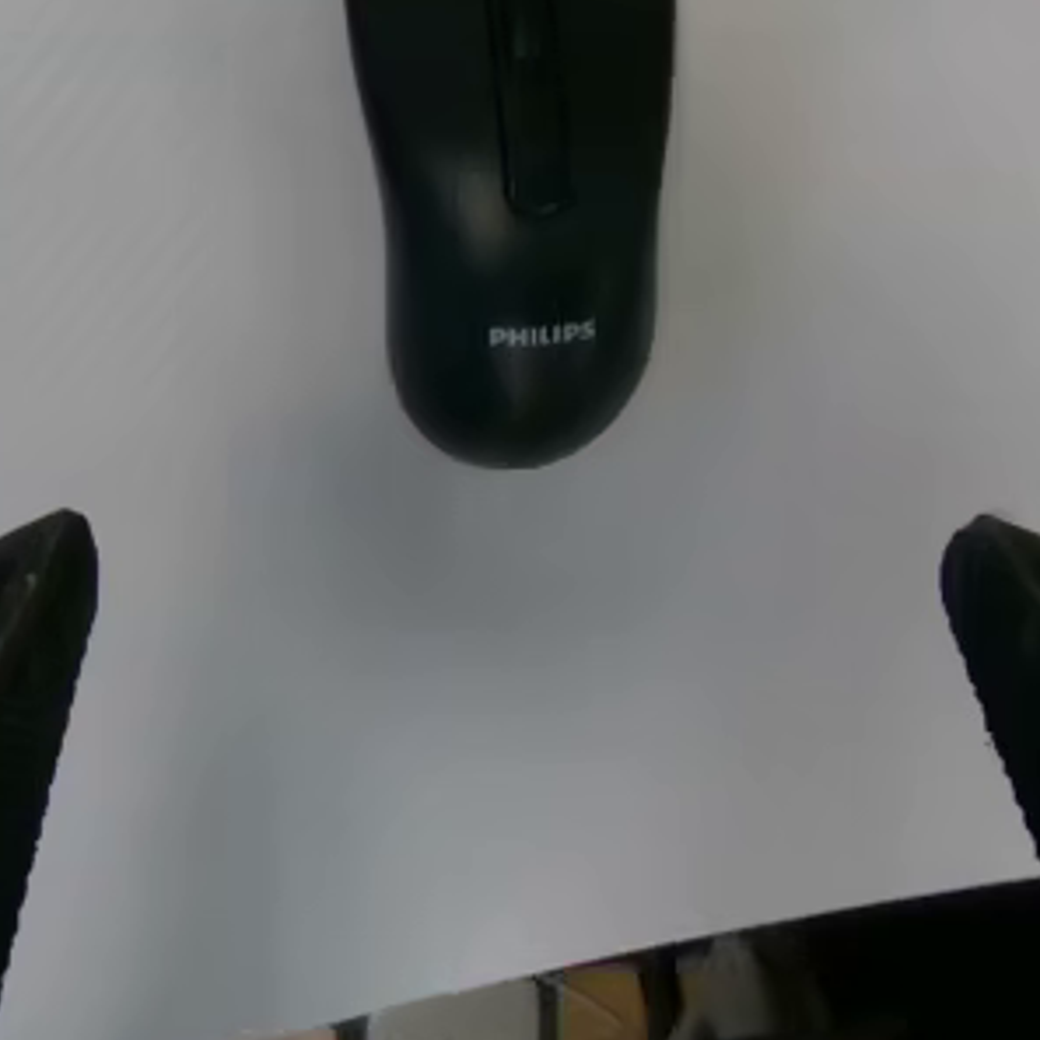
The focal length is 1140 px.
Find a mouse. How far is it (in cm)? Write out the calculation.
Location: (509, 54)
Endpoints: (383, 217), (656, 217)
Size in the image = 656 − 383 = 273 px
Actual size ≈ 5.0 cm
Depth = focal length × actual size ÷ size in the image = 1140 × 5.0 ÷ 273 = 20.9 cm
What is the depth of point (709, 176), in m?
0.23
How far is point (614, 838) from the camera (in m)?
0.30
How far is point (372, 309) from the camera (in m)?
0.24
